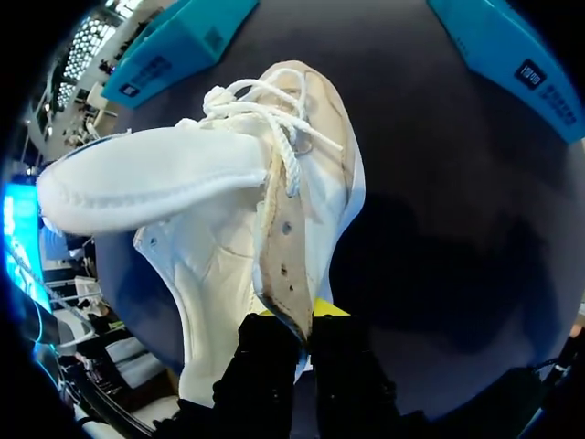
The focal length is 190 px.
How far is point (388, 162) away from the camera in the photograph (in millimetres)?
169

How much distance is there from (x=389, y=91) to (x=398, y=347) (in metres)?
0.288

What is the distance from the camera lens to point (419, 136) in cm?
15.9

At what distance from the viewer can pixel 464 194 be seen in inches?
5.82

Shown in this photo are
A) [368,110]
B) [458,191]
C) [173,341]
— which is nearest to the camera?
[458,191]

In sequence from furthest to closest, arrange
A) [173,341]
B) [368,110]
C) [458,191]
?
[173,341], [368,110], [458,191]

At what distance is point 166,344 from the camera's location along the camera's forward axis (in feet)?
0.844

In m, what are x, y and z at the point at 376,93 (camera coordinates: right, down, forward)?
(0.079, -0.147, 0.169)

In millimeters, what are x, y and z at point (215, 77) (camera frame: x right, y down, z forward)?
(-150, -246, 224)

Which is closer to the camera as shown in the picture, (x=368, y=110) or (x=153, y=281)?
(x=368, y=110)

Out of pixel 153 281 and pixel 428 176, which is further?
pixel 153 281

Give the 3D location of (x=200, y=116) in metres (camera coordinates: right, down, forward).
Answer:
(-0.159, -0.164, 0.227)

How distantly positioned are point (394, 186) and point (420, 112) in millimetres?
96

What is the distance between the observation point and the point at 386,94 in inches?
6.54

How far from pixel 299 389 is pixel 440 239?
0.834 ft

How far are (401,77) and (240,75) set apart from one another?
0.733 ft

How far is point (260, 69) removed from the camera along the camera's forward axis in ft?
0.668

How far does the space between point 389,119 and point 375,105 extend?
0.075ft

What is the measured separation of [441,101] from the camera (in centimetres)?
14.9

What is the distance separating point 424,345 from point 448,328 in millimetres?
33

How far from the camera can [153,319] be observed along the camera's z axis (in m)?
0.265

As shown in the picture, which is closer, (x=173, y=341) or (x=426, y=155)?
(x=426, y=155)

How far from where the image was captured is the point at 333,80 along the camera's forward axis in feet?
0.591
